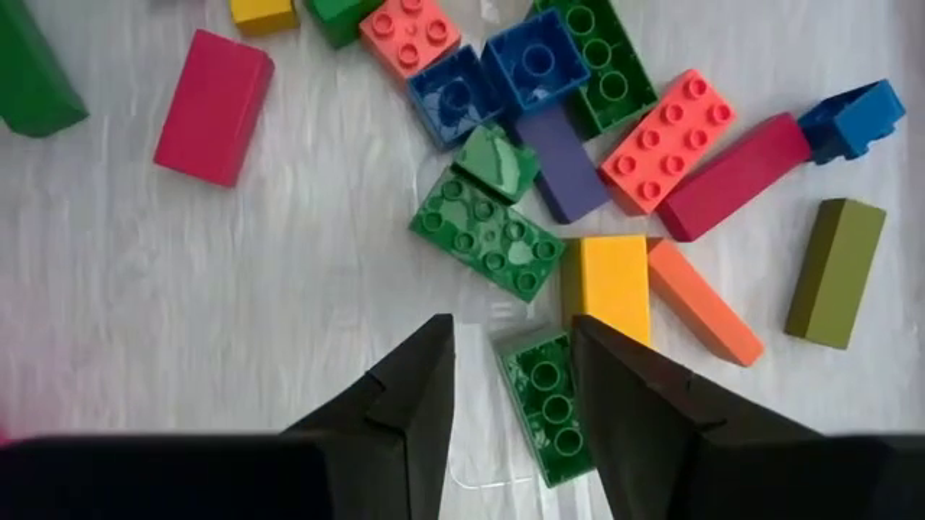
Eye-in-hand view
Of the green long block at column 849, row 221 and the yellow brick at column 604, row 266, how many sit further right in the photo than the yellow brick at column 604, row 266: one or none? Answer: One.
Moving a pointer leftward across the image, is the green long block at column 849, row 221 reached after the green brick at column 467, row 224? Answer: No.
